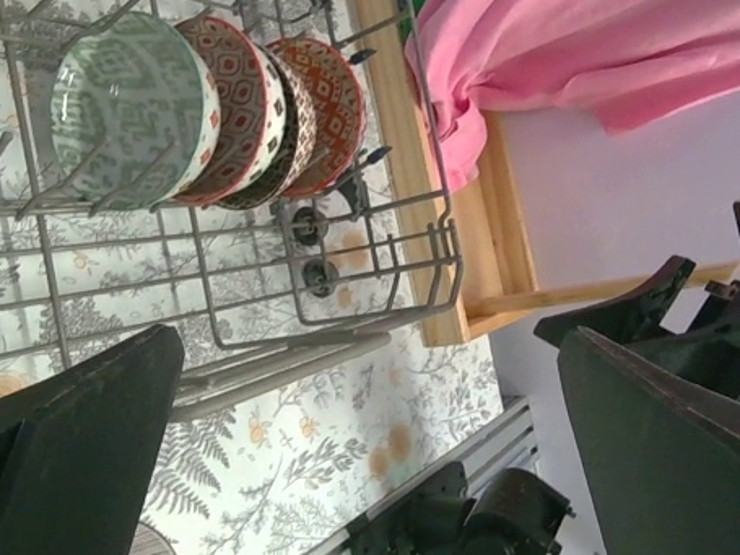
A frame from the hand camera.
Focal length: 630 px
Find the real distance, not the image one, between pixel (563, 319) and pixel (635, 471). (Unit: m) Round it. 0.33 m.
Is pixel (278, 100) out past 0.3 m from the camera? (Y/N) Y.
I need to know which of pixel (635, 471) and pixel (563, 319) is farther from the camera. Pixel (563, 319).
